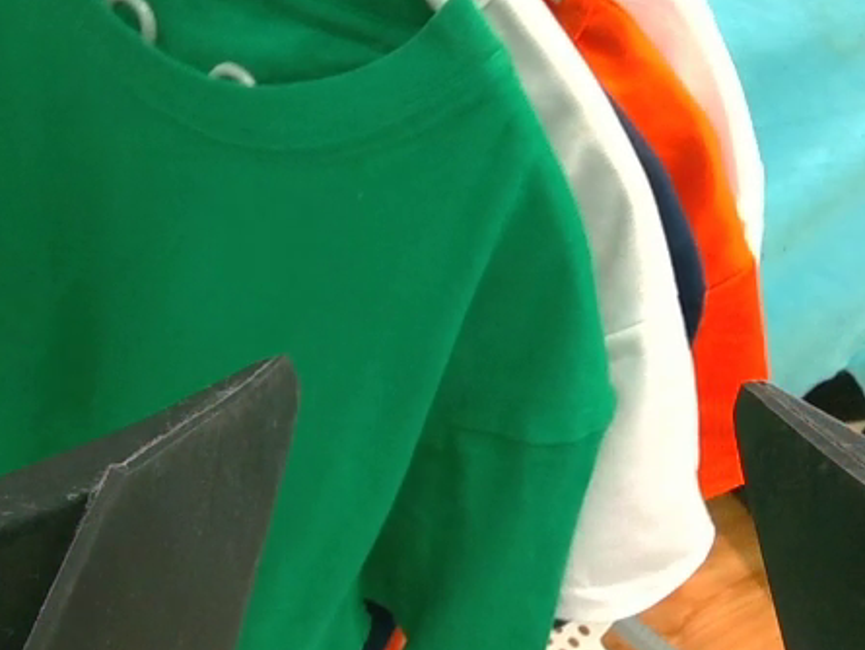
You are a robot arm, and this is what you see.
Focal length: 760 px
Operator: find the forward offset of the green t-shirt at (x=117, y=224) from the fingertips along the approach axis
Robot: Approx. 126 mm
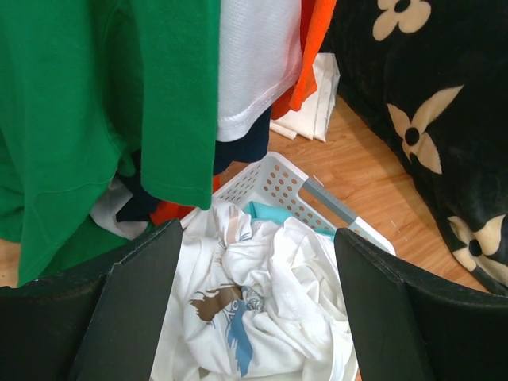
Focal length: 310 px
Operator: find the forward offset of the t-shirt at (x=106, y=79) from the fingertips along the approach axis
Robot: Approx. 103 mm
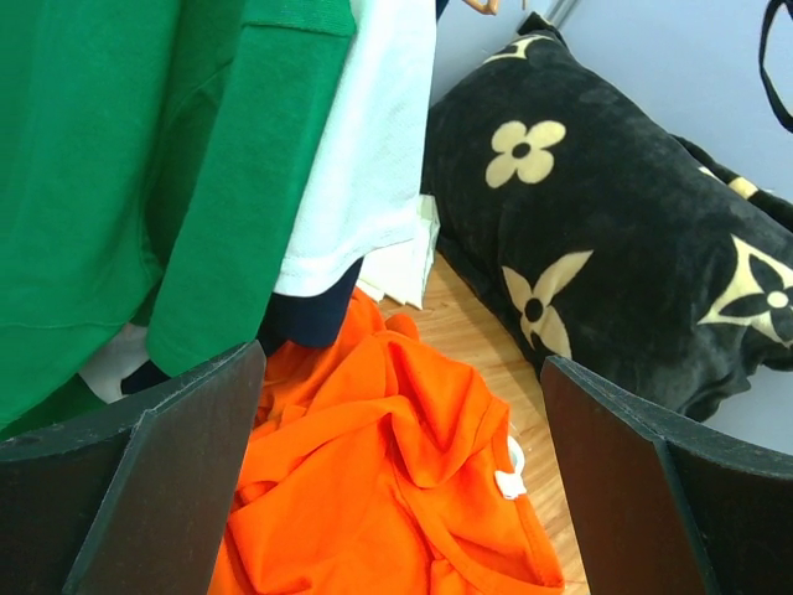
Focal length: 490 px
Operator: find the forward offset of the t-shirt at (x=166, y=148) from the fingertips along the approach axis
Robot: Approx. 104 mm
